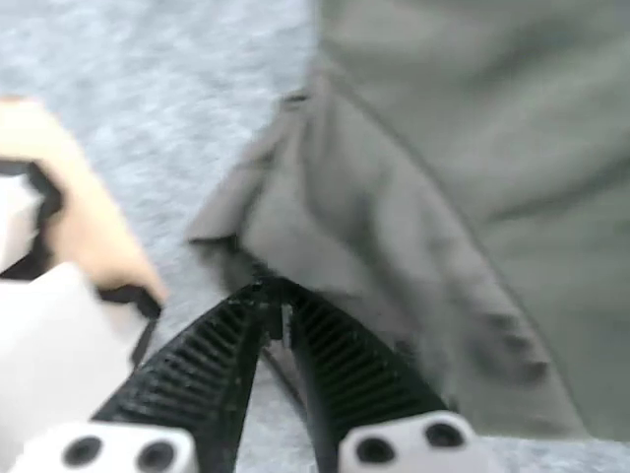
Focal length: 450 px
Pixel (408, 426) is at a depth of 0.08 metres.
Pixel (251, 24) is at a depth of 0.11 metres.
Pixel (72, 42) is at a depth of 0.12 metres.
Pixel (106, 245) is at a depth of 0.16 metres.
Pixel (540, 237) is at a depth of 0.12 metres.
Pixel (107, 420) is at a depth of 0.08 metres.
